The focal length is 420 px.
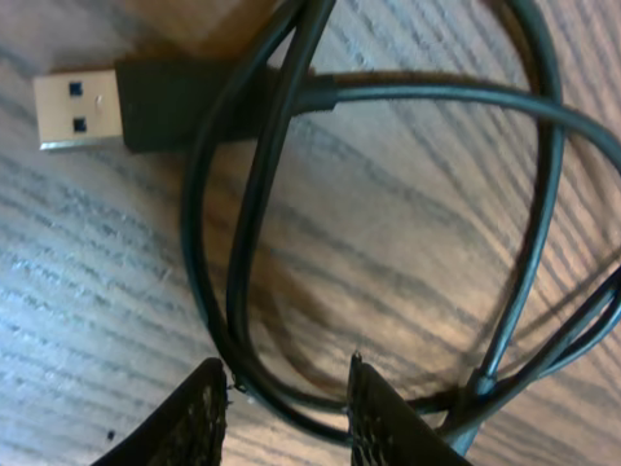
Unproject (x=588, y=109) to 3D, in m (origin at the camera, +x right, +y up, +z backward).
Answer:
(0.065, 0.029, -0.101)

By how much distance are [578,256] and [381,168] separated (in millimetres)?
69

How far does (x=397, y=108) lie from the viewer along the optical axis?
8.9cm

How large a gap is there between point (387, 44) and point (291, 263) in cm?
5.0

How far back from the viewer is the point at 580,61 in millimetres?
95

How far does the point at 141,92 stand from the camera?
0.073m

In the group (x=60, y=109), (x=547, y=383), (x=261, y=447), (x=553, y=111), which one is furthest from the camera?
(x=547, y=383)

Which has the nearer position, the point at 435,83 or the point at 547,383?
the point at 435,83

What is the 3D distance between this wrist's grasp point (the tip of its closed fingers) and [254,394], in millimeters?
17

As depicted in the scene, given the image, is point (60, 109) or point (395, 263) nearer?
point (60, 109)

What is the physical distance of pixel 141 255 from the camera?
8.8 cm

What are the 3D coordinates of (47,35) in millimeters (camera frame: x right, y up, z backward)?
(-44, 33, -68)

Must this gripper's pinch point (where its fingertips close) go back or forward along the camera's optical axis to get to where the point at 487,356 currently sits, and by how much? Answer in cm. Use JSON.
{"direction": "forward", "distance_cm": 3.1}

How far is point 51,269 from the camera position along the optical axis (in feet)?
0.276

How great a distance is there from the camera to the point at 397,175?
9.5 centimetres

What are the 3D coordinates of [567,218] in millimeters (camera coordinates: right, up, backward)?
(68, 4, -114)

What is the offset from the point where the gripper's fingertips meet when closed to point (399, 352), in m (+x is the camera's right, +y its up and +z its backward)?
(0.030, 0.000, -0.024)

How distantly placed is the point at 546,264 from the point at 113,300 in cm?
11.3

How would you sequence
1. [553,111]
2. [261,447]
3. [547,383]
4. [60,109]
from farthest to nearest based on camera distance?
[547,383] > [261,447] > [553,111] > [60,109]

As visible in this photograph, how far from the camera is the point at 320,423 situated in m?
0.122

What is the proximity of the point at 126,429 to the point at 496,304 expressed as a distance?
0.105 meters

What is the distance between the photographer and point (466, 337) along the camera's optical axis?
12.3 cm

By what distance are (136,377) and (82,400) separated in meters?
0.014

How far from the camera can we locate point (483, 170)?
0.101 metres

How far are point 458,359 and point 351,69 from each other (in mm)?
89

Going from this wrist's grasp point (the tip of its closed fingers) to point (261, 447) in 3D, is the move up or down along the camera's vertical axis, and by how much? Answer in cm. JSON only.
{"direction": "down", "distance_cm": 2.8}
